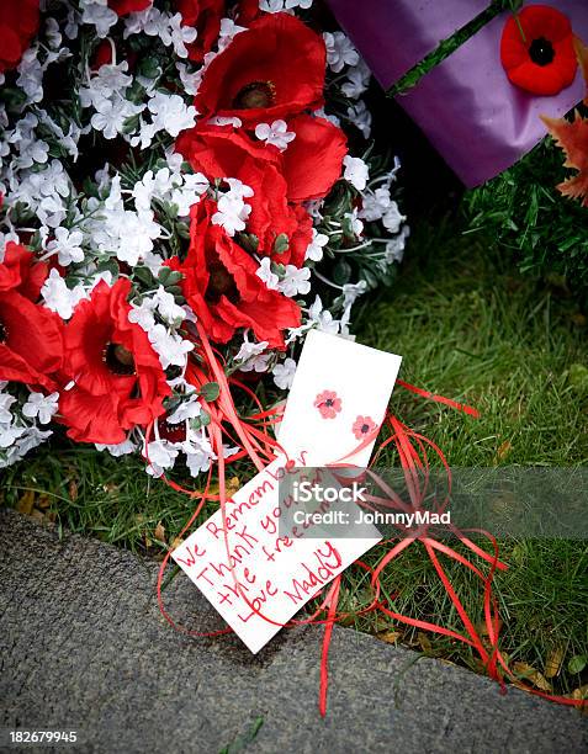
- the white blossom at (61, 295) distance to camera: 24.8 inches
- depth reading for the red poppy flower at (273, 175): 25.2 inches
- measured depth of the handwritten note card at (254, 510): 25.9 inches
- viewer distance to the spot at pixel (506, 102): 26.3 inches
